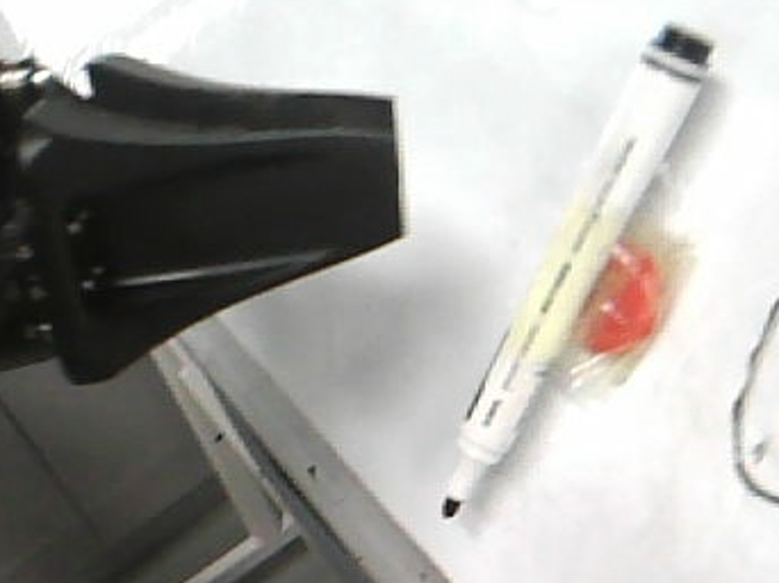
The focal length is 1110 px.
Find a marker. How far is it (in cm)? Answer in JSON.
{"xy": [666, 83], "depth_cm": 28.3}
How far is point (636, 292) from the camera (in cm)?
28.5
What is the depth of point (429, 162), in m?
0.354
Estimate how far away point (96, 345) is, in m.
0.225
